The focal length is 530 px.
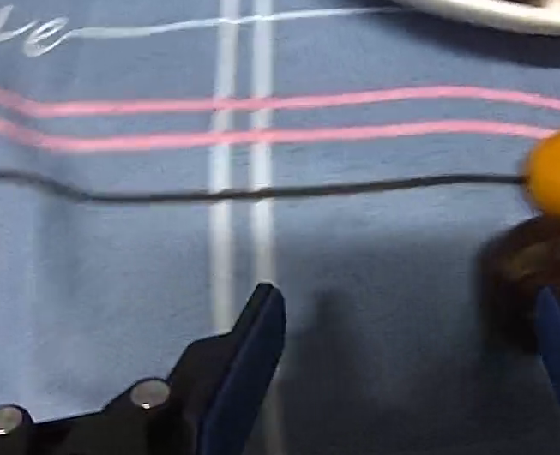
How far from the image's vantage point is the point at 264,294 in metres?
0.119

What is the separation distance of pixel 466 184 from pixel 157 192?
102 mm

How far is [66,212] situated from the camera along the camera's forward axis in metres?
0.171

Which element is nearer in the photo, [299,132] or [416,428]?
[416,428]

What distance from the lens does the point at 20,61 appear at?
0.193m

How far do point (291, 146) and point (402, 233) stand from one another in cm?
4.6

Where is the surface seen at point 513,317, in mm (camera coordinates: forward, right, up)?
(136, 64, -27)

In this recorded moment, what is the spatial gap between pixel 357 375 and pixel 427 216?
5.5 centimetres

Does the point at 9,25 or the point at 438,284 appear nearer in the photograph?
the point at 438,284

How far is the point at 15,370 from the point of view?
0.155m

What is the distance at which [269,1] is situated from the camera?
0.193 metres

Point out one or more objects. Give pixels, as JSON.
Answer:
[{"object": "rough brown fruit", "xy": [556, 272]}]

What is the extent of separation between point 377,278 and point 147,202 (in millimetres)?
78

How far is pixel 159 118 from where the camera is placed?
7.14 inches

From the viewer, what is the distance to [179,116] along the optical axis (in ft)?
0.593

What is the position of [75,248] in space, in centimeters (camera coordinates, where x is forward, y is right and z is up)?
(16.7, -6.9, -0.8)

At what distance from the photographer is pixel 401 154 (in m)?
0.168

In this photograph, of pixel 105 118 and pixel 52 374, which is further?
pixel 105 118
